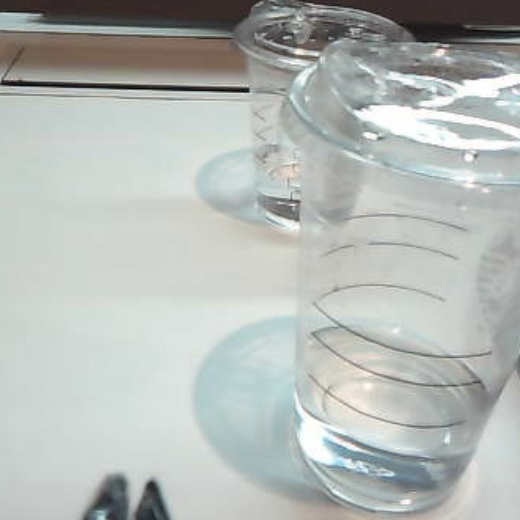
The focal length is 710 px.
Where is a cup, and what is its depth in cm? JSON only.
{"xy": [457, 164], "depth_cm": 17.1}
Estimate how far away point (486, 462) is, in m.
0.278
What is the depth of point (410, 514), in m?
0.258
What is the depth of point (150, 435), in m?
0.285
